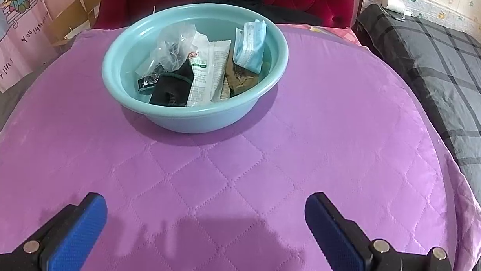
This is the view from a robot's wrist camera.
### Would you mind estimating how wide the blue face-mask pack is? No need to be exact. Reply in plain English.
Close to 45 mm.

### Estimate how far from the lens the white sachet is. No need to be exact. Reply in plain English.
That's 347 mm.

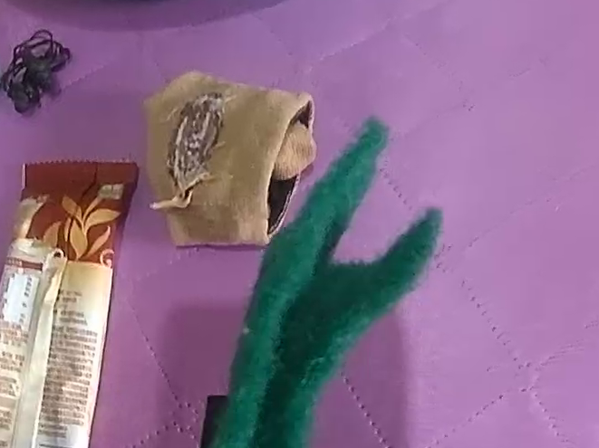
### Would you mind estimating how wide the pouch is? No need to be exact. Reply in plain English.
Close to 68 mm.

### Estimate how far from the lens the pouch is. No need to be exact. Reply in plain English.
That's 203 mm.

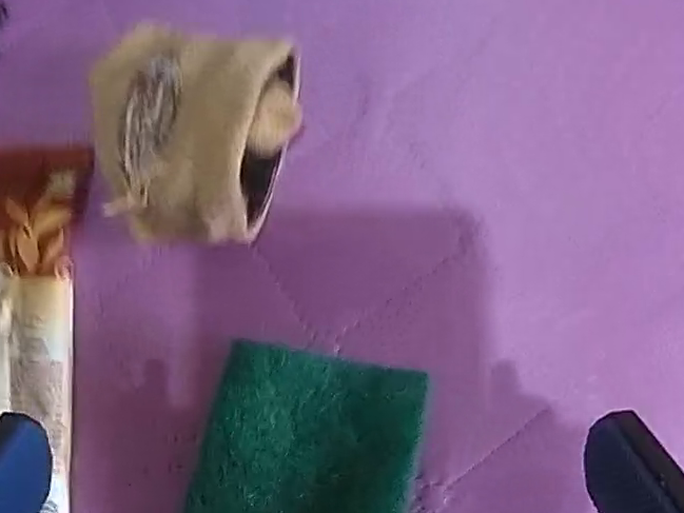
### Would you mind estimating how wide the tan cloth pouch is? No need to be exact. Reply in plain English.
Close to 67 mm.

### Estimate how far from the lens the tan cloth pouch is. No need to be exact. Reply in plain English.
That's 187 mm.

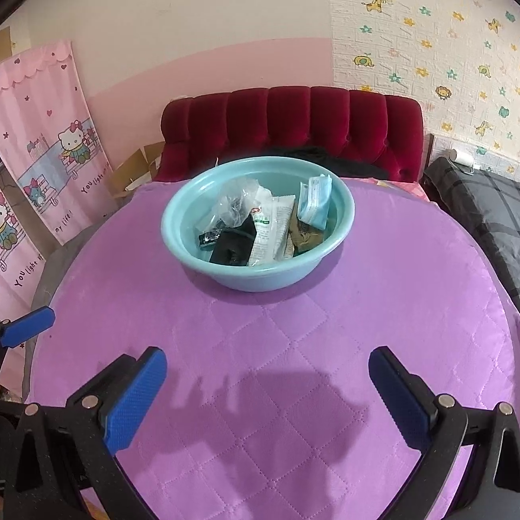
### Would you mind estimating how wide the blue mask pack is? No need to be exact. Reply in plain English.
Close to 44 mm.

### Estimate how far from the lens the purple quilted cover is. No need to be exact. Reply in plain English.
That's 268 mm.

